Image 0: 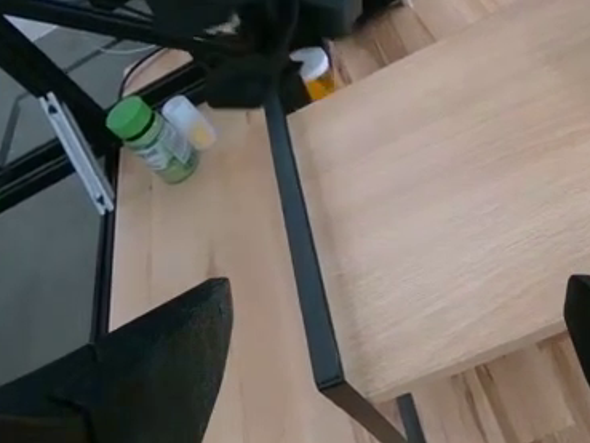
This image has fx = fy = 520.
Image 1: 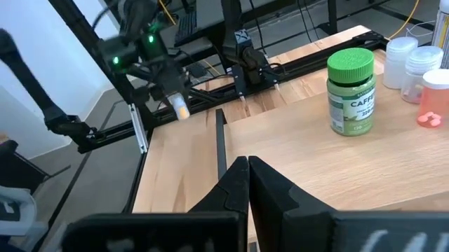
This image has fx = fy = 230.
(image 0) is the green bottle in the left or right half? left
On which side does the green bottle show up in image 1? right
